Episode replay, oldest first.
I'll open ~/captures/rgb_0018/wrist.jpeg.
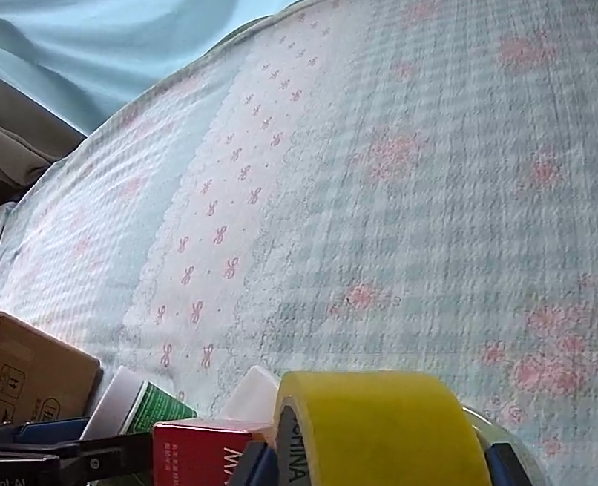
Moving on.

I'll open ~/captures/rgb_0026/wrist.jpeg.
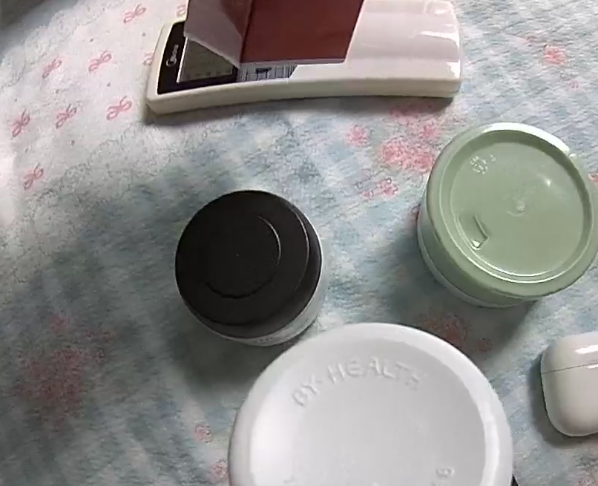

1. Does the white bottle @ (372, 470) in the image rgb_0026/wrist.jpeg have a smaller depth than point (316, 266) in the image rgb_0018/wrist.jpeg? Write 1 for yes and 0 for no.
1
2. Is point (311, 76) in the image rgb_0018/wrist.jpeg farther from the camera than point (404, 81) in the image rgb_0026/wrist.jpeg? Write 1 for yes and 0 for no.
1
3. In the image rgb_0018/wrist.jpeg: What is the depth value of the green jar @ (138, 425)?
202 mm
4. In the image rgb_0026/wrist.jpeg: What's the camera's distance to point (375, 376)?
80 mm
